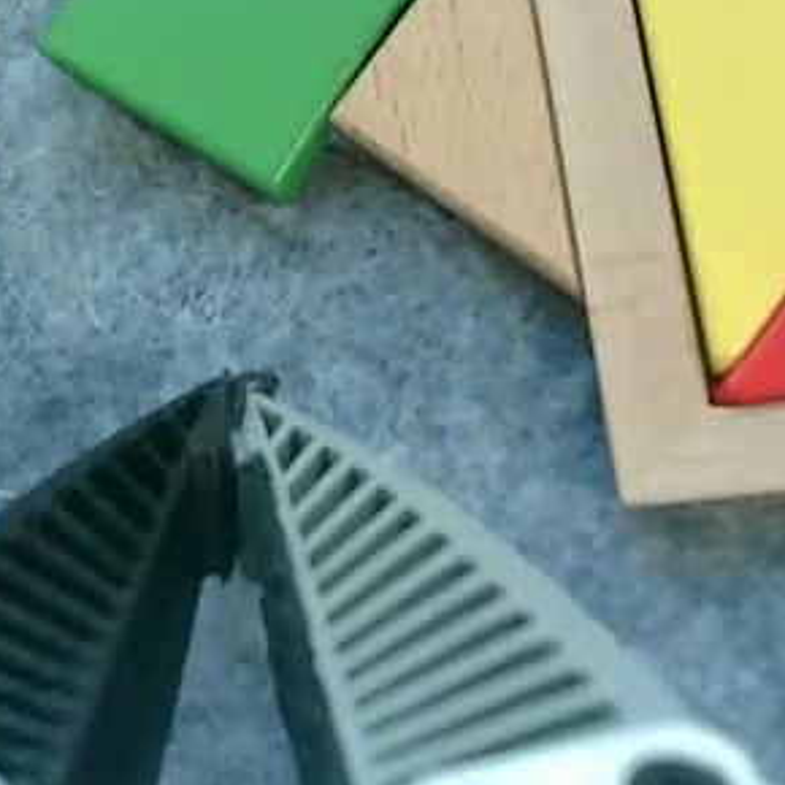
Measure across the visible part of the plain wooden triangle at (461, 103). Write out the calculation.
Actual span ≈ 2.3 cm
Edge pixels: (337, 125), (545, 89)
Apparent span = √((545 - 337)² + (125 - 89)²) = 211 px
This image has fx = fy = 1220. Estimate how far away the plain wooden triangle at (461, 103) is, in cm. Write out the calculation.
Depth = focal length · actual span / apparent span = 1220 · 2.3 / 211 = 13.3 cm
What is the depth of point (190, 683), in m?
0.139
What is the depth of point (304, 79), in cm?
13.7
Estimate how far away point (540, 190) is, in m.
0.130
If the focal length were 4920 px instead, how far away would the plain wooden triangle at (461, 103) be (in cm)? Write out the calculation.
Depth = focal length · actual span / apparent span = 4920 · 2.3 / 211 = 53.6 cm
